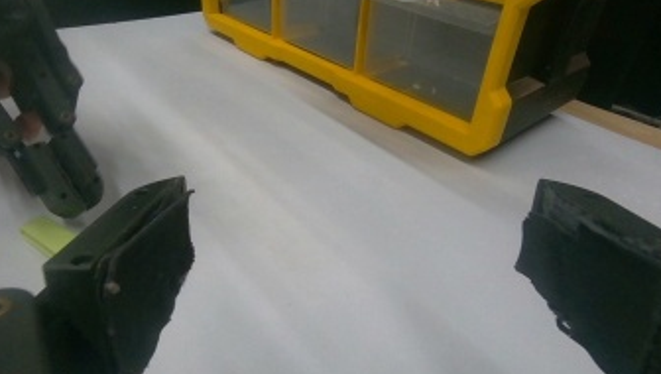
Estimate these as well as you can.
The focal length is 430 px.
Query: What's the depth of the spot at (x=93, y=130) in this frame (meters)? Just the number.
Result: 0.315
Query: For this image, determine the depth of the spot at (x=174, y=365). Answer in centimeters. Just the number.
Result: 17.1
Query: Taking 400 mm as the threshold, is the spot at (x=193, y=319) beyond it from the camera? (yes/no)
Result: no
